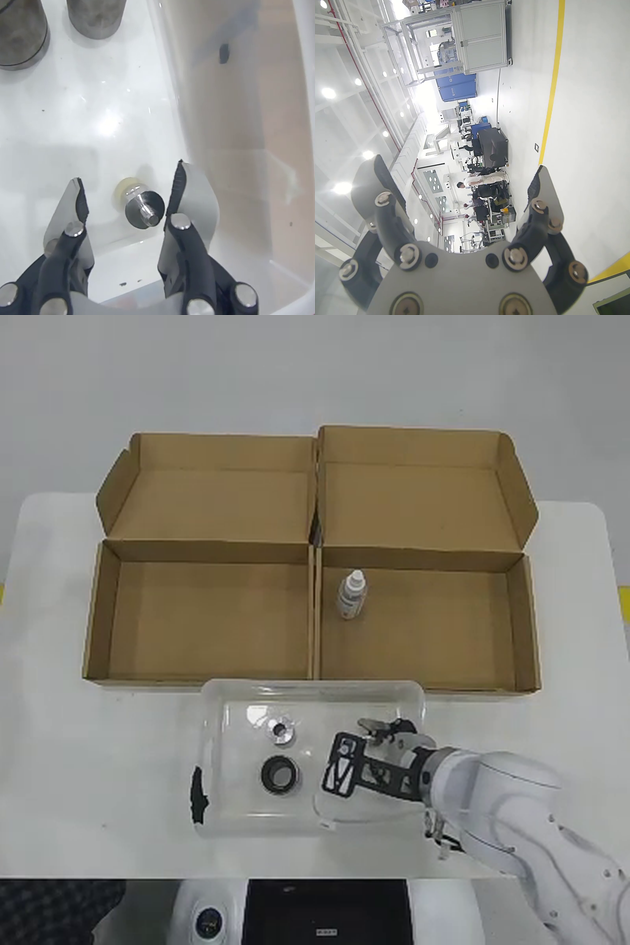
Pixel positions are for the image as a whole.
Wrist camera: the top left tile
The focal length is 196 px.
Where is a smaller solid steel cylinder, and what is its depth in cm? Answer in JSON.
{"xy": [98, 0], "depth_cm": 9.9}
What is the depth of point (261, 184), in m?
0.104
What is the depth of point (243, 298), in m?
0.065
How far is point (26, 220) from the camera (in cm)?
15.0
